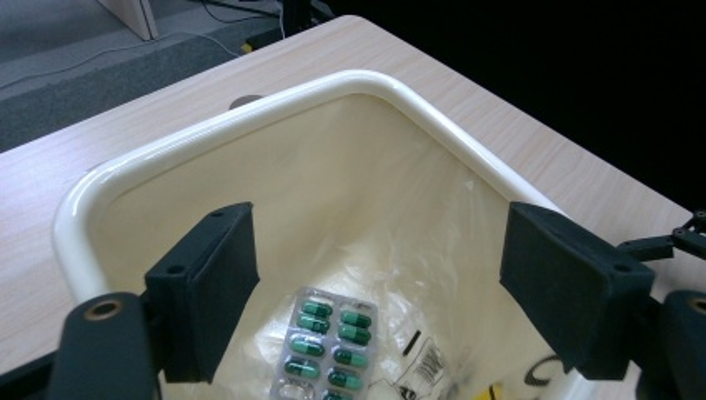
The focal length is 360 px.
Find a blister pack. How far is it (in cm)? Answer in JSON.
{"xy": [330, 345], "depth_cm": 22.6}
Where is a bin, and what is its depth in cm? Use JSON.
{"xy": [375, 187], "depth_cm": 22.3}
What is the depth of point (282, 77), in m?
0.415
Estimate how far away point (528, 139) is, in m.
0.411
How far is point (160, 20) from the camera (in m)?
1.561
